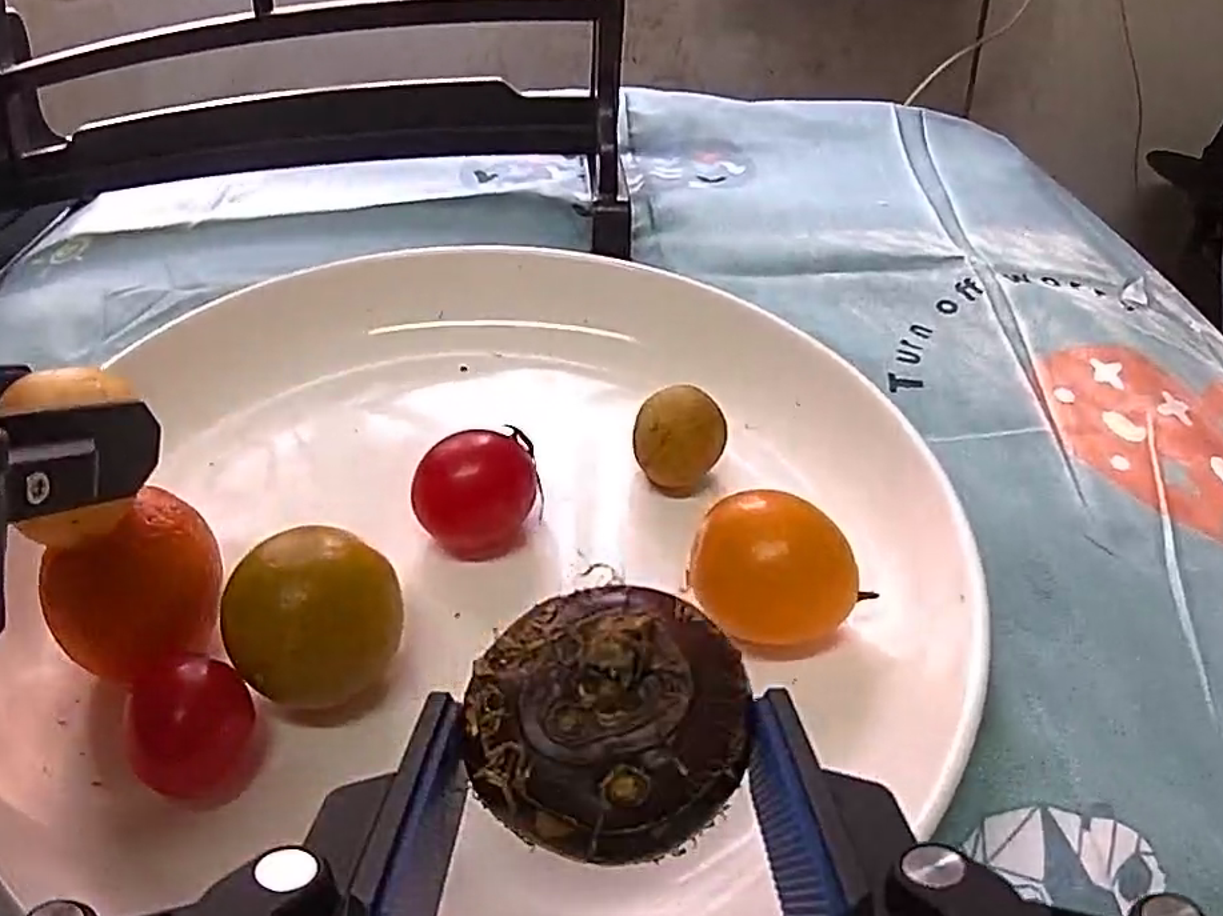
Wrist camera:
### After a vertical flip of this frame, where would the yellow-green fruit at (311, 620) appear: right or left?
Left

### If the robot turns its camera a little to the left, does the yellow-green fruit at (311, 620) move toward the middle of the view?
Yes

